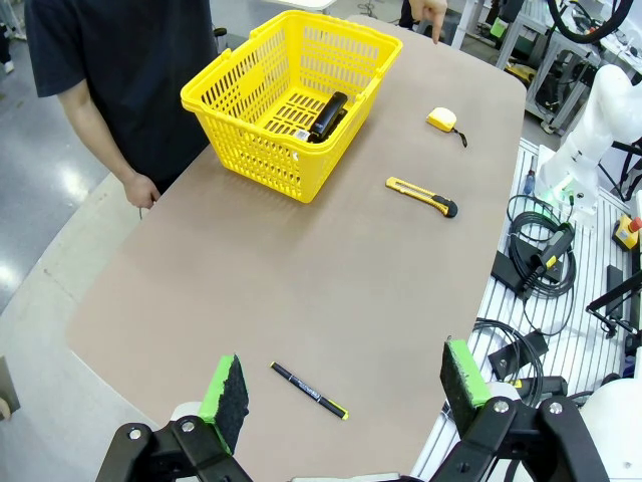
(1) Give the pixel coordinates of the yellow-and-black utility knife.
Solution: 422,196
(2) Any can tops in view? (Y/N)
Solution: N
(3) For this image, determine the depth of the black stapler. (Unit: inches)
Solution: 26.8 inches
(4) Find the yellow tape measure. Give the pixel, then the depth in inches.
Solution: 441,118, 29.3 inches
